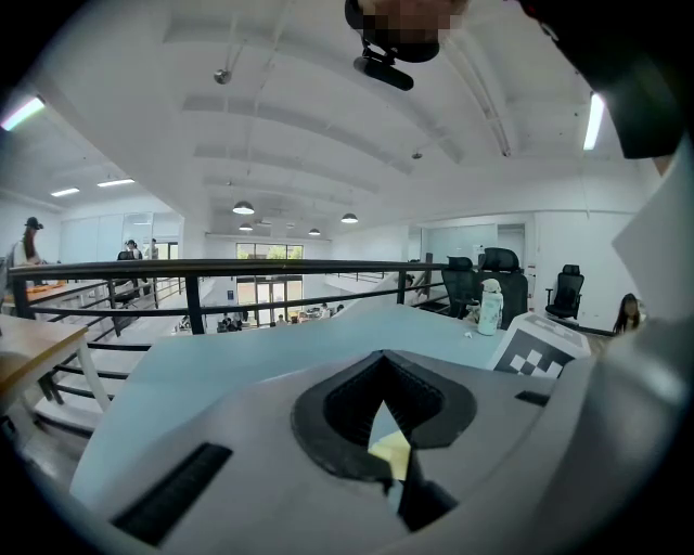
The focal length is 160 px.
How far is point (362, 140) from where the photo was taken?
3.187 metres

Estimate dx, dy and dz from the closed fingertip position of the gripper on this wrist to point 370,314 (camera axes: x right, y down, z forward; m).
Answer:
(0.134, 0.177, 0.715)

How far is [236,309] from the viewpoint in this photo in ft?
2.414

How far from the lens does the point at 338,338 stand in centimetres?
55.1

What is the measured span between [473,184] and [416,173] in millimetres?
1641

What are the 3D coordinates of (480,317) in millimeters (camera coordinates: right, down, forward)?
(553, 185, 522)

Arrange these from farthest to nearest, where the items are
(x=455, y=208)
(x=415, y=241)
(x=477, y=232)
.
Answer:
(x=415, y=241), (x=477, y=232), (x=455, y=208)

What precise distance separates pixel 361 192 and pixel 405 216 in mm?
1989

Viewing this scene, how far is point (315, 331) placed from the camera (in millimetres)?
611

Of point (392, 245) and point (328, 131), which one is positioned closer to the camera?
point (328, 131)

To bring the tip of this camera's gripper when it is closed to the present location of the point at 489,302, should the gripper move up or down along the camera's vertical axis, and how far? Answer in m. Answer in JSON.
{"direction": "down", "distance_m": 0.069}

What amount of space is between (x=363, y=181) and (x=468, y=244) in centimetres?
405.6

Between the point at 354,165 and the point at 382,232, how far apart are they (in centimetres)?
242.6

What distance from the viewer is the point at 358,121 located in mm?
2603

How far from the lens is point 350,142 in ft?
10.323

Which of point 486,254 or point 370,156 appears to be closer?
point 486,254

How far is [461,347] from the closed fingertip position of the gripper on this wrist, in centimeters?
54.0

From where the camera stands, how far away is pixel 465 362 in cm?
35.4

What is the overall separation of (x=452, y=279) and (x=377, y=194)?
4.910 m

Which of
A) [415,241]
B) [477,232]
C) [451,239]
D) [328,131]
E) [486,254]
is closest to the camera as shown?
[486,254]

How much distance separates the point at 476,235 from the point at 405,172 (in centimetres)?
297.4

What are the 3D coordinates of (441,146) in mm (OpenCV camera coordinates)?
(2113, -2667, 2638)

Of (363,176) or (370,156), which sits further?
(363,176)

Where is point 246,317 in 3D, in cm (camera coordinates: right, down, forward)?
(-421.1, 201.4, 633.1)

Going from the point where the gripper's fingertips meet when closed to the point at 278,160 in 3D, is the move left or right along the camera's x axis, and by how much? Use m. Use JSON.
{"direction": "left", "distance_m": 1.768}

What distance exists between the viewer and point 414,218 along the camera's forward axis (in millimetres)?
4496

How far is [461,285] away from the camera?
1582 mm
